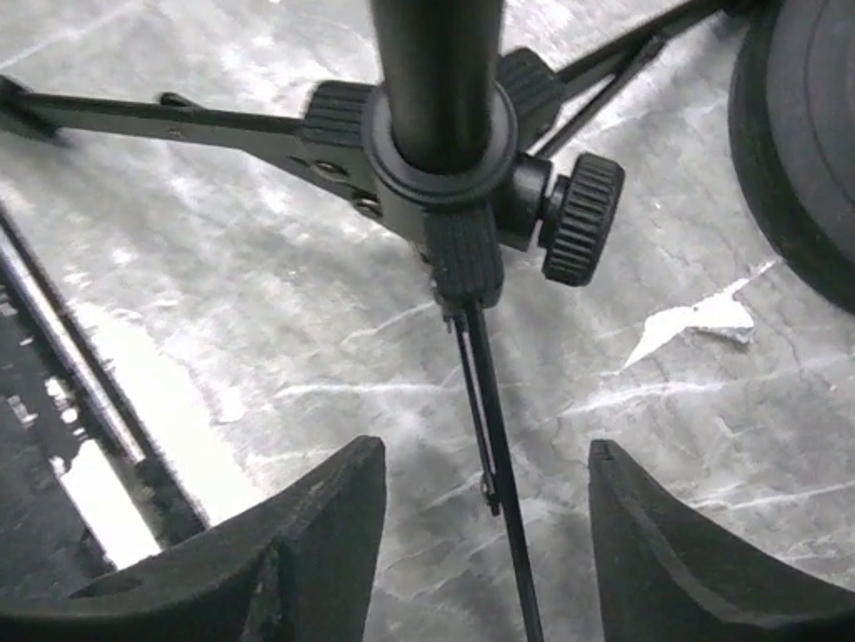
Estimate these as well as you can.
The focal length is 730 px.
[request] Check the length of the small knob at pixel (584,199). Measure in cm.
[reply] About 2.1 cm, I think.
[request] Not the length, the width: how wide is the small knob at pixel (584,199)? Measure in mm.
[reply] 10 mm
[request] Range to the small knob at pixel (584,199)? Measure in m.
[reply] Depth: 0.114 m.
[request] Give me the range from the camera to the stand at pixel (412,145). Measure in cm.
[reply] About 9.8 cm.
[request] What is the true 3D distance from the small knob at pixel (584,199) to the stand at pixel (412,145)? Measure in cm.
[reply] I'd say 3.0 cm.
